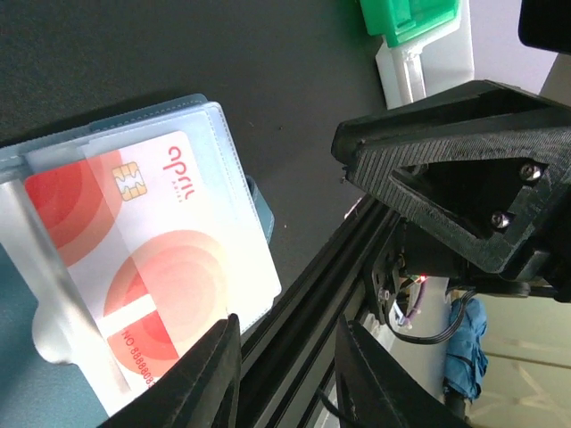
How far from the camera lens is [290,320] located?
0.23 meters

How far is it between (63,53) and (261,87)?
107mm

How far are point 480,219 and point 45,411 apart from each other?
0.533 feet

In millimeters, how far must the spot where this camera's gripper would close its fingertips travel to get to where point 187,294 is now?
52

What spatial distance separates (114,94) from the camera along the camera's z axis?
0.13 meters

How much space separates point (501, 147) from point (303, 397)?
0.620 ft

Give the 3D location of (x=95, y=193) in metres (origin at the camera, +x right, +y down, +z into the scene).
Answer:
(-0.058, -0.007, 0.106)

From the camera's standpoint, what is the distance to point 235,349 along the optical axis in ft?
0.29

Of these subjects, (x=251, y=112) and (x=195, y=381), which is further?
(x=251, y=112)

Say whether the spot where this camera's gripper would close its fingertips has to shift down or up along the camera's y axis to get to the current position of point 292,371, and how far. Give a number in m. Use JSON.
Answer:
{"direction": "down", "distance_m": 0.064}

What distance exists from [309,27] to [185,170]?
6.80 inches

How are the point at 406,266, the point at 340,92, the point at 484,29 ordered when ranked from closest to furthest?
the point at 340,92 < the point at 406,266 < the point at 484,29

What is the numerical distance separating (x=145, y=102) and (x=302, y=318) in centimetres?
17.1

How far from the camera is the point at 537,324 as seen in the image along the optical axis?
2.75 meters

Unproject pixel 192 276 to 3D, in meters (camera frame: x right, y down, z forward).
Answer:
(-0.036, 0.023, 0.132)

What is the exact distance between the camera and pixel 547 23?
137 millimetres

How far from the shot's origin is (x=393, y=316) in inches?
15.44

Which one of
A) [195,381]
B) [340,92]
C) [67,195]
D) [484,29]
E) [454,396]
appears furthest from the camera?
[454,396]

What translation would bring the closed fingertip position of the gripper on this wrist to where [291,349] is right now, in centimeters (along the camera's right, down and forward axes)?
(0.2, 5.3, 13.0)

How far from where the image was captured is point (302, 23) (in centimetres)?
23.7

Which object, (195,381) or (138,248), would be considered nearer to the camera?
(195,381)

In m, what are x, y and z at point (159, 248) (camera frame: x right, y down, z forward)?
(-0.044, 0.011, 0.122)

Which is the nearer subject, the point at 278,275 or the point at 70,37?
the point at 70,37

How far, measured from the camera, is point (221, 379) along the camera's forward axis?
0.07 m

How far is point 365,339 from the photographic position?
77 mm

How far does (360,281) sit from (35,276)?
26.3cm

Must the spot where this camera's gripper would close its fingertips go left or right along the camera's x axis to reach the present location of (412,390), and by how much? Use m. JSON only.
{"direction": "right", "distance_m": 0.020}
